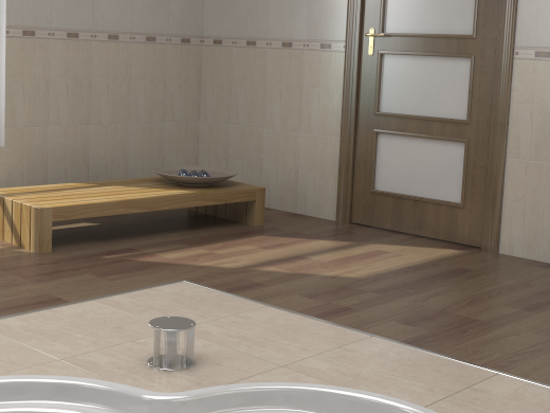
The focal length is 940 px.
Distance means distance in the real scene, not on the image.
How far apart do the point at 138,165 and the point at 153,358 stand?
316 centimetres

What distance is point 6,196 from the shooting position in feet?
15.3

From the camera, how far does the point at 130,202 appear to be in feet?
15.5

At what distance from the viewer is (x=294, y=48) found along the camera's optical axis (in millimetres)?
5718

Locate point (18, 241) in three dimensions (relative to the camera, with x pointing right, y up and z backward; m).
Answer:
(-1.25, -0.17, -4.55)

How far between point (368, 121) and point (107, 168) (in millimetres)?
1650

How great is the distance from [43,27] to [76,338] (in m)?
2.64

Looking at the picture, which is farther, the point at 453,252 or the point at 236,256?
the point at 453,252

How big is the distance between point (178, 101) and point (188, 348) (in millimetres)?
3397

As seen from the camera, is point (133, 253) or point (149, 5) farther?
point (149, 5)

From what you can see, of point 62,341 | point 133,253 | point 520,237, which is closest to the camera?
point 62,341

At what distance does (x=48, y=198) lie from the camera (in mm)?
4657

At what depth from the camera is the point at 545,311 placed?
151 inches

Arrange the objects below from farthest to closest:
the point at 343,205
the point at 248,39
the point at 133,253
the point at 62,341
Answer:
the point at 248,39, the point at 343,205, the point at 133,253, the point at 62,341

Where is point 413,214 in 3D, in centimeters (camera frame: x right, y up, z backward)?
(77, -4, -529)

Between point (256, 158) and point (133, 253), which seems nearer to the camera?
point (133, 253)

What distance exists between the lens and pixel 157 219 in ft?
17.8

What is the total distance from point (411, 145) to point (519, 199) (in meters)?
0.72

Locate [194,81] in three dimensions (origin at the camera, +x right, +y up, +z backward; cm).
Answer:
(-54, 84, -624)

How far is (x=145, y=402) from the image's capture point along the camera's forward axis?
8.78 feet

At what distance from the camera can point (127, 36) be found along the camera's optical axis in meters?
5.77

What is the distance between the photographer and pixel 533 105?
472 cm

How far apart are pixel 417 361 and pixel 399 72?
2.48 meters
